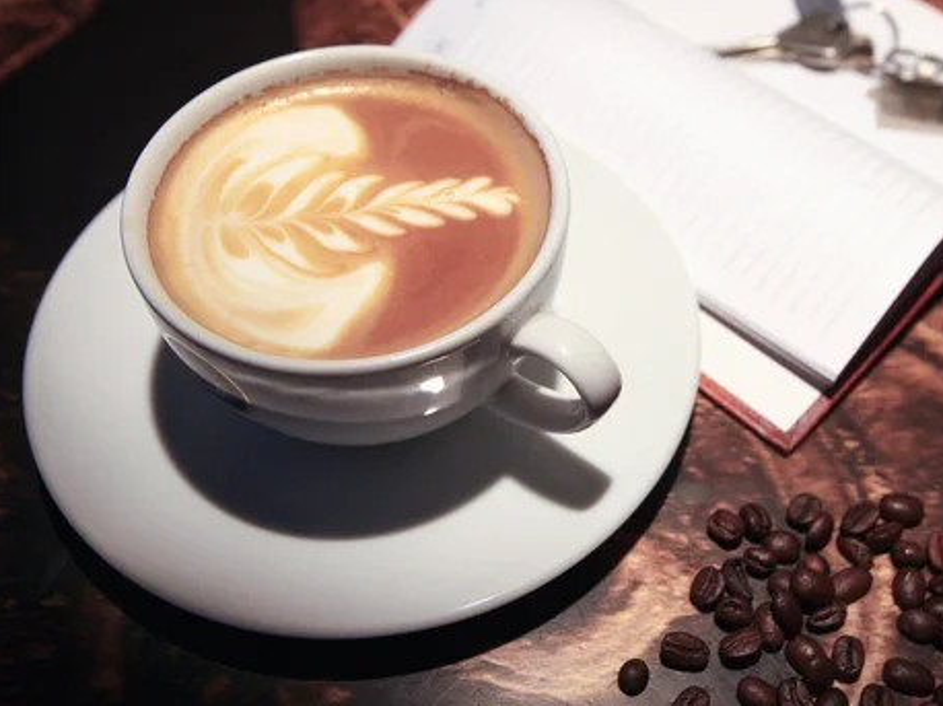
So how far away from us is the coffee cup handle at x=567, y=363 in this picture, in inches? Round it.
About 13 inches.
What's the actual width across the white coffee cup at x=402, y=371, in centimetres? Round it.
About 9 centimetres.
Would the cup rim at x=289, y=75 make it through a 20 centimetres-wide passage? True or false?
True.
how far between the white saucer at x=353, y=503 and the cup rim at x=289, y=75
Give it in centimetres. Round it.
About 10 centimetres.
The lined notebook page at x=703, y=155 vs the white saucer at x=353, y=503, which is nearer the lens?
The white saucer.
